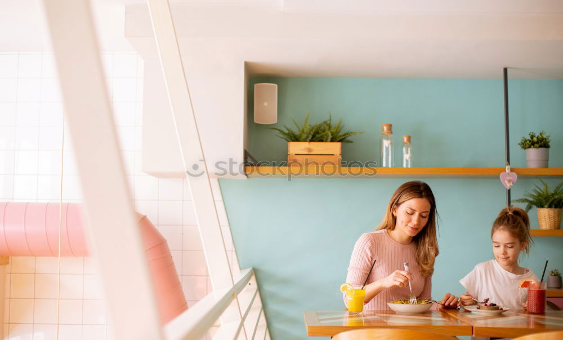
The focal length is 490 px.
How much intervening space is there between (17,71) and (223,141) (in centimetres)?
158

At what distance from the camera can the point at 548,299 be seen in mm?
2906

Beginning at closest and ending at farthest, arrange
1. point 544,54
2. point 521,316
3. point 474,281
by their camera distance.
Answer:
point 521,316, point 474,281, point 544,54

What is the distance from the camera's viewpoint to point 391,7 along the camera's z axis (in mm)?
2566

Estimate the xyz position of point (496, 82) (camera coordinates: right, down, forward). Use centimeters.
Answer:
(144, -59, 332)

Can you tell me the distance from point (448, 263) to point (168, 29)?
2.45 metres

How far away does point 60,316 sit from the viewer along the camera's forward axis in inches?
127

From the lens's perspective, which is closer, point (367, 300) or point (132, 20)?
point (367, 300)

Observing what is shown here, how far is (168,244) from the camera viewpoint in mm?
3256

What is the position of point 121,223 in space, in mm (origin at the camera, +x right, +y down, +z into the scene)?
(-234, 77, 720)

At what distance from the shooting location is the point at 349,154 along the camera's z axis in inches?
129

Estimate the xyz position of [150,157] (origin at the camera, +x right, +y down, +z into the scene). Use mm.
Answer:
(-778, -73, 2922)

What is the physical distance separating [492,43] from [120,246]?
8.25 ft

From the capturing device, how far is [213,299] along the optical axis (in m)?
1.60

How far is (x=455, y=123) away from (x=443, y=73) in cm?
35

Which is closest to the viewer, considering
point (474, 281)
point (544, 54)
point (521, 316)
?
point (521, 316)

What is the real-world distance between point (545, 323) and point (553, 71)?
207 cm

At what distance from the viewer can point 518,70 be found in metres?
3.14

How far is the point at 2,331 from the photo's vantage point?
3.21 meters

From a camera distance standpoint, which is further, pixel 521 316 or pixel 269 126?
pixel 269 126

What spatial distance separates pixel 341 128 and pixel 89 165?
2647mm

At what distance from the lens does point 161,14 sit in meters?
1.56

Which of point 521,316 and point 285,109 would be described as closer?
point 521,316
